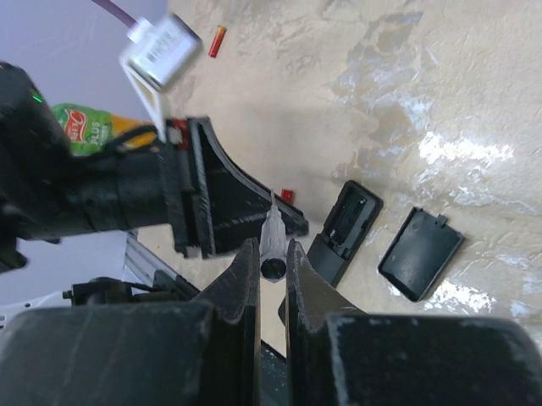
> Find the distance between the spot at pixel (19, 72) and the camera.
The camera is 166 millimeters from the spot at pixel (19, 72).
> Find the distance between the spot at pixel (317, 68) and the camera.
The camera is 321 millimeters from the spot at pixel (317, 68).
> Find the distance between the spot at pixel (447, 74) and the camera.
The camera is 224 millimeters from the spot at pixel (447, 74).
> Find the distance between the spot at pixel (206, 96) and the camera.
The camera is 496 millimeters from the spot at pixel (206, 96).
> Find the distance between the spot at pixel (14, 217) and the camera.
The camera is 209 millimeters from the spot at pixel (14, 217).
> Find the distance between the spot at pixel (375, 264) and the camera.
The camera is 259 millimeters from the spot at pixel (375, 264).
